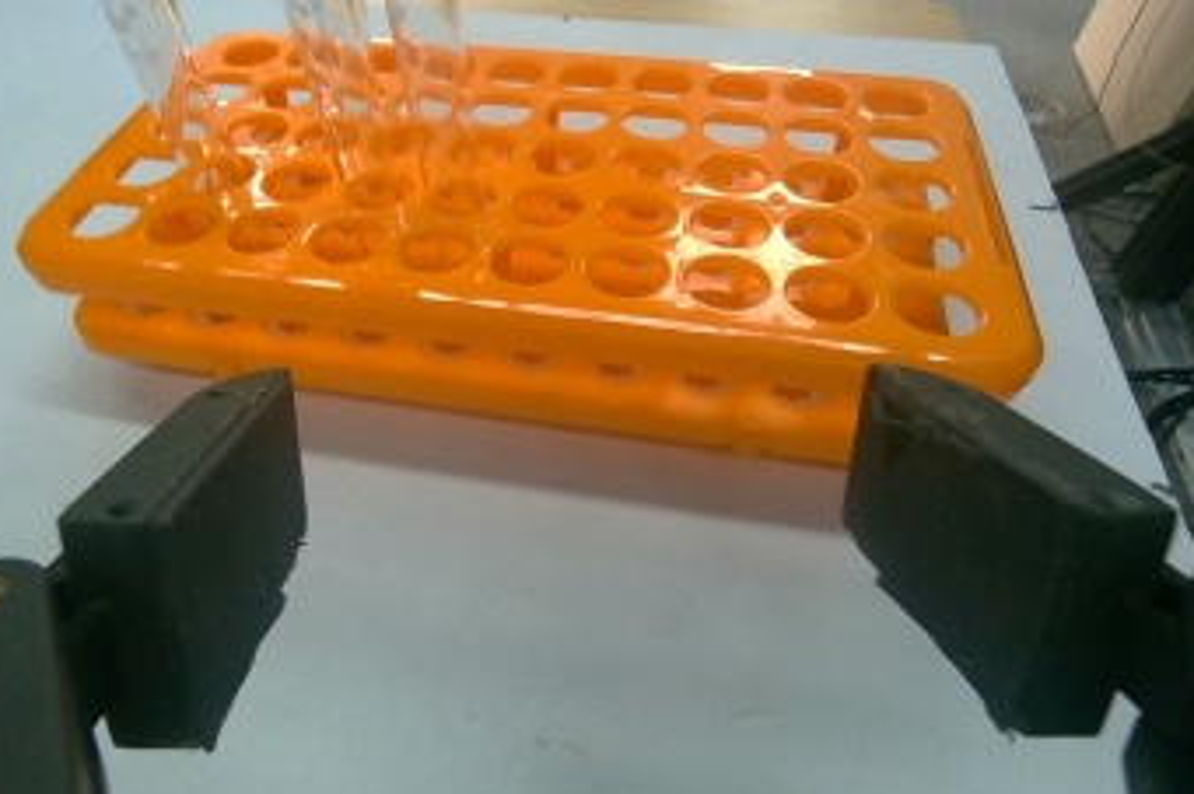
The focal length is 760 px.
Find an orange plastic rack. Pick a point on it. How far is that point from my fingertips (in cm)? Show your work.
Where the fingertips would meet: pixel (580, 478), depth ≈ 11.2 cm
Orange plastic rack: pixel (730, 243), depth ≈ 18.2 cm
Ahead = object depth - fingertip depth = 18.2 - 11.2 = 7.0 cm
Right of the fingertips ≈ 4.1 cm
Down from the fingertips ≈ -5.1 cm
Straight-line distance = sqrt(ahead^2 + right^2 + down^2) = sqrt(7.0^2 + 4.1^2 + (-5.1)^2) = 9.6 cm
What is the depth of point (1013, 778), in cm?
14.7
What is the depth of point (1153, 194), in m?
1.19
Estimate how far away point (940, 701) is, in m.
0.16
